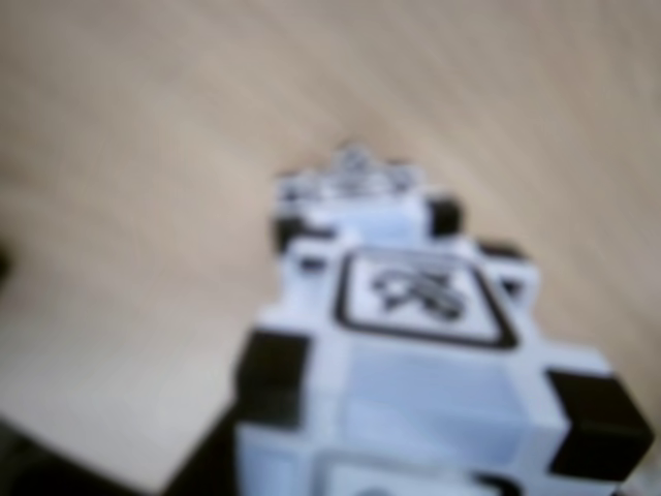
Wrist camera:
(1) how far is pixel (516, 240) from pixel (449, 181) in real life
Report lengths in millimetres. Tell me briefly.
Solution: Straight-line distance, pixel (449, 181) to pixel (516, 240): 64 millimeters.
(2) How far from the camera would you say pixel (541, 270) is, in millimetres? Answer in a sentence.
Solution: The distance between the lens and pixel (541, 270) is 177 millimeters.
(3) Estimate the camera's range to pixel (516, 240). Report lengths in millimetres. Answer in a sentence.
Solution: From the lens, pixel (516, 240) is about 170 millimeters away.
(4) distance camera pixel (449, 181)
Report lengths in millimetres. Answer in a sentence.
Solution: The camera is separated from pixel (449, 181) by 157 millimeters.
